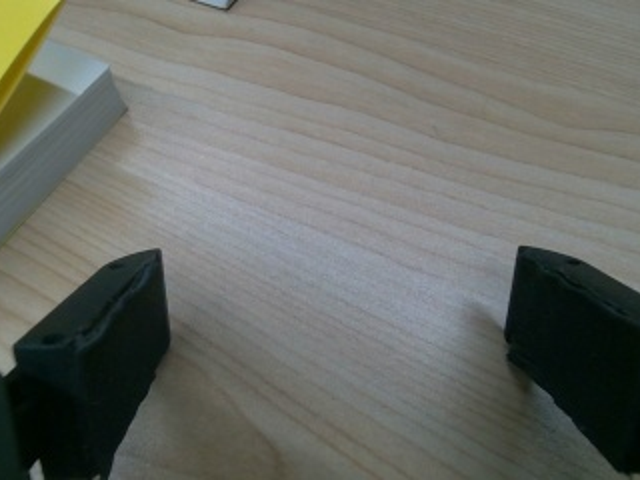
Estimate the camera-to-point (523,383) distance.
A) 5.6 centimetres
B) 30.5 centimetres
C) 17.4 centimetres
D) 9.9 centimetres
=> D)
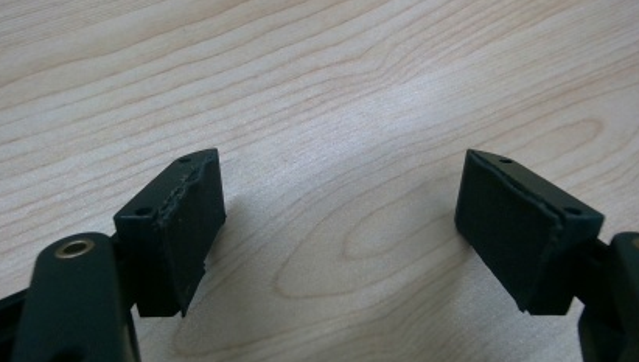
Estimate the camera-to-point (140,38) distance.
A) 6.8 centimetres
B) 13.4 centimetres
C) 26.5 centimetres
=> B)
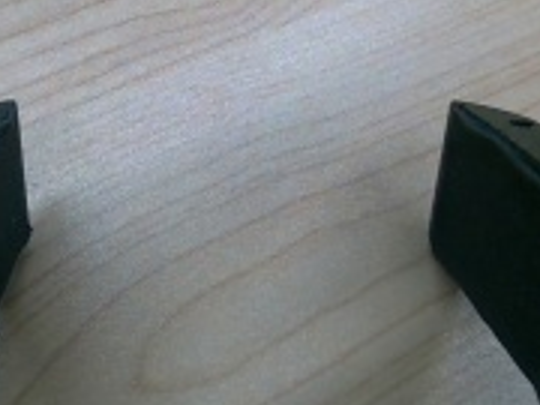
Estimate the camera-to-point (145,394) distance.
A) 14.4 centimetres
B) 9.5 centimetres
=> B)
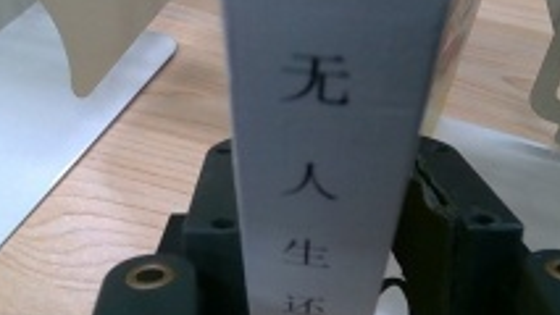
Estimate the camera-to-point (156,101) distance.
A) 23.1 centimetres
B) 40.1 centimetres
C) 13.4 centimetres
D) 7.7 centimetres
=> A)
